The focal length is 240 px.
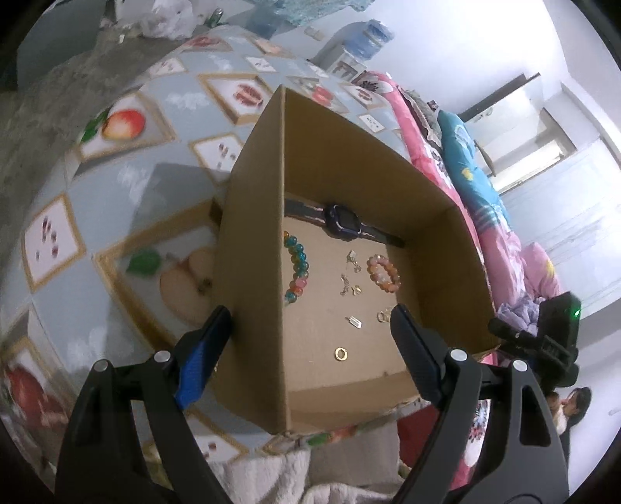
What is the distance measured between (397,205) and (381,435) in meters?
0.31

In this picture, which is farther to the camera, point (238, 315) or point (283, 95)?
point (283, 95)

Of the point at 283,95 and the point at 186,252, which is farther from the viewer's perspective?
the point at 186,252

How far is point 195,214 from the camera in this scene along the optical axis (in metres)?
0.19

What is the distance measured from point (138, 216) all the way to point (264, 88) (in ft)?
0.99

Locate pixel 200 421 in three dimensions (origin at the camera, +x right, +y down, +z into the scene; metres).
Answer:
(-0.085, 0.133, 0.130)

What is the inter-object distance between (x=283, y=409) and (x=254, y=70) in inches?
18.66

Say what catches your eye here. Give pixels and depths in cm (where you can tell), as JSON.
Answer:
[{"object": "tablecloth", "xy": [116, 217], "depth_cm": 14.6}, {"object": "dark watch", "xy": [343, 221], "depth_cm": 28.3}, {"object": "multicoloured bead bracelet", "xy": [297, 268]}, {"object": "open cardboard box", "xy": [252, 232], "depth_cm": 12.2}, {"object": "pink bead bracelet", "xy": [383, 273]}, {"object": "gold ring", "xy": [341, 353]}]

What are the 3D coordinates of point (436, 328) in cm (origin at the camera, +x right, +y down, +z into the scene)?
(18.0, 11.9, 30.1)

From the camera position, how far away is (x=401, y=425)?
0.845 ft

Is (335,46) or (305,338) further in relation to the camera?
(335,46)

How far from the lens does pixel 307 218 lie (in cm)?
26.5

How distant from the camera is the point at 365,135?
214 millimetres

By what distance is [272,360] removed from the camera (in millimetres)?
78

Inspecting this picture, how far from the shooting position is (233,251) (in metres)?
0.14

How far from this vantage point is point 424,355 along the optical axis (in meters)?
0.08

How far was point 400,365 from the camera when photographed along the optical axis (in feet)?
0.85

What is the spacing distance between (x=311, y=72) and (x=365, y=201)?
1.368 ft
